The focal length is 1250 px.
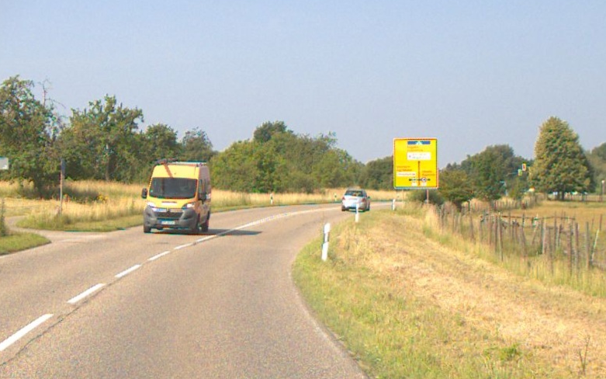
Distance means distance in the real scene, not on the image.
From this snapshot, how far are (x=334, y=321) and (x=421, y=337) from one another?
7.68ft

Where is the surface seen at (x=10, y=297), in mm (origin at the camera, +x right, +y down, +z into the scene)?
(-4441, 1573, 18716)

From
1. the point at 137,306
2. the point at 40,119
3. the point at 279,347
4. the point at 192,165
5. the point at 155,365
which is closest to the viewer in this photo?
the point at 155,365

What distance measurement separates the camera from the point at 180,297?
19738 mm

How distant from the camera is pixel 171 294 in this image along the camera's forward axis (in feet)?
66.3

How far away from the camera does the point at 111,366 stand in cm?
1129

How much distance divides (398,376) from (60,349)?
3.54 meters

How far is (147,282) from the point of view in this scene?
22.8 meters

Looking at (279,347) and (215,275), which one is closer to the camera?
(279,347)

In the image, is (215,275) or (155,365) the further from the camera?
(215,275)

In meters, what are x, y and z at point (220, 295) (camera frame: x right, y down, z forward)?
(-1.33, 1.64, 20.35)

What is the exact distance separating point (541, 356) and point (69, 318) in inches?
243

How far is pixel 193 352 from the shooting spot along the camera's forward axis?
1253 centimetres

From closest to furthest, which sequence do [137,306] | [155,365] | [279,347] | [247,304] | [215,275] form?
[155,365] → [279,347] → [137,306] → [247,304] → [215,275]

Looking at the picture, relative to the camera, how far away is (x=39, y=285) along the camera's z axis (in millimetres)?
21312

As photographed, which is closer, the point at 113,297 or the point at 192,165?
the point at 113,297

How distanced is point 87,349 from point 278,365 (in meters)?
2.13

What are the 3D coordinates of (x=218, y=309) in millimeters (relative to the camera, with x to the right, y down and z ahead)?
(-1201, 1615, 17727)

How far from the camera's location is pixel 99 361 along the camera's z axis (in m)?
11.6

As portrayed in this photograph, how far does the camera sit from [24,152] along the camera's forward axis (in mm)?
75115

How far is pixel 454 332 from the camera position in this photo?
14.8 metres

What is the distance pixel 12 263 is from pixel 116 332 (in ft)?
42.2

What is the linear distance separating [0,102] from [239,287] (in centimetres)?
5817
